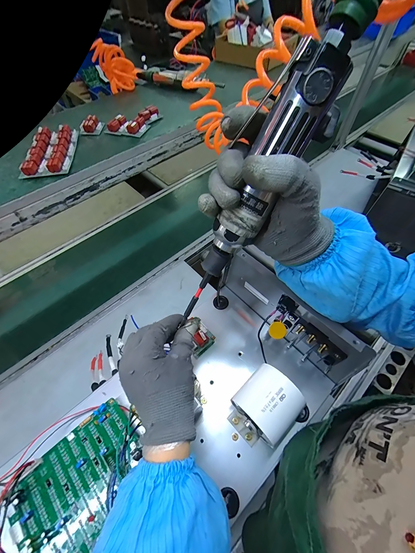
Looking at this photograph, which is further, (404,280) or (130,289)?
(130,289)

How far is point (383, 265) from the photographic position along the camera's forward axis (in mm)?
259

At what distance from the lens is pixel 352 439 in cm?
22.3

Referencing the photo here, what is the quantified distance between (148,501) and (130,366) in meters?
0.10

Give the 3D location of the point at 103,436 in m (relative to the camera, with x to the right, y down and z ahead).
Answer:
(-0.147, 0.227, 0.332)

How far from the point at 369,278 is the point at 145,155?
1.662 feet

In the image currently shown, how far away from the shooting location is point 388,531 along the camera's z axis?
0.533 ft

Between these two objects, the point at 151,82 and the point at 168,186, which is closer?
the point at 151,82

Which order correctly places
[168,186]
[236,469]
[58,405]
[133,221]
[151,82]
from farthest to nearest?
1. [168,186]
2. [133,221]
3. [151,82]
4. [58,405]
5. [236,469]

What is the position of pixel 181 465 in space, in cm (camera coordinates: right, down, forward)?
(-2.3, 16.9, 20.9)

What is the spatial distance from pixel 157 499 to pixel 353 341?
0.26m

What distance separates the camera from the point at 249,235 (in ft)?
0.67

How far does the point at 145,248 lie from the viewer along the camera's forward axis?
91.8cm

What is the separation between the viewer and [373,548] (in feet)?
0.51

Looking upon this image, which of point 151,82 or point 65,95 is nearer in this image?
point 151,82

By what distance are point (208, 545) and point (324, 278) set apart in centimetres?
24.1

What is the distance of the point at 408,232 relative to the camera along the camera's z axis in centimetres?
70.6

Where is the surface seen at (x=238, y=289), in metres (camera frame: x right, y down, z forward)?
(0.062, 0.026, 0.473)

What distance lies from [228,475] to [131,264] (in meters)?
0.71

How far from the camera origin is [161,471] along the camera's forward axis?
0.20 m

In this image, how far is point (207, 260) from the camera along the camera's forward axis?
229mm

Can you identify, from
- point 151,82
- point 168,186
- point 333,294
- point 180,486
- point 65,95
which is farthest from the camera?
point 65,95

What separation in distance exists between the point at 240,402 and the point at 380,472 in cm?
15.3
